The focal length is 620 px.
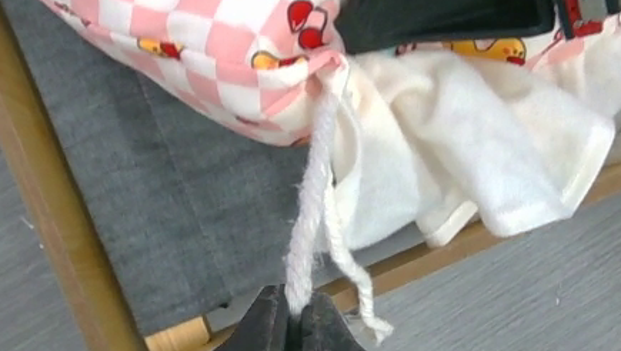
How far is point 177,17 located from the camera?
22.5cm

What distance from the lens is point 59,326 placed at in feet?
1.267

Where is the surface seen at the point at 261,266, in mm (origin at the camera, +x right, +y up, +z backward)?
(-26, -48, -323)

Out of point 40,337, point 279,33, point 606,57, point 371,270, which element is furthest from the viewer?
point 40,337

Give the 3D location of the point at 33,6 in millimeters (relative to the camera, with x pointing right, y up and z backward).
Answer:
(-140, 85, -316)

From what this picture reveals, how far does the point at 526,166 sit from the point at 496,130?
17 millimetres

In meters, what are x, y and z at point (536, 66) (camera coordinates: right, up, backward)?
(0.090, 0.043, -0.251)

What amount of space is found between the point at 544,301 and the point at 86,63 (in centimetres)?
30.9

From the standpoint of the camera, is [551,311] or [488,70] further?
[551,311]

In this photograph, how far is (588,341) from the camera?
0.394 metres

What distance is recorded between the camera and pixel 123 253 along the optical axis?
0.310 metres

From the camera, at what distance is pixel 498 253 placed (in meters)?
0.395

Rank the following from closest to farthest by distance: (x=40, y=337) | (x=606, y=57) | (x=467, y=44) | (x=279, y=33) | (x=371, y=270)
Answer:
(x=279, y=33)
(x=467, y=44)
(x=606, y=57)
(x=371, y=270)
(x=40, y=337)

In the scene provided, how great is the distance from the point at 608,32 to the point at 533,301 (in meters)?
0.193

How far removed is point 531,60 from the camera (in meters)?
0.248

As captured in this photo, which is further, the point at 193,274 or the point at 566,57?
the point at 193,274

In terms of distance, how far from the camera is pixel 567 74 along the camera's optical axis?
25.9cm

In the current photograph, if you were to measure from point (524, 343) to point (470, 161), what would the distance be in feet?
0.697

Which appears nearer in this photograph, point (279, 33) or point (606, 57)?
point (279, 33)

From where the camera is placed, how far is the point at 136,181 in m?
0.314

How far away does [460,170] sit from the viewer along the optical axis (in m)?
0.235

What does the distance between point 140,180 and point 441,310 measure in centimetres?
20.6
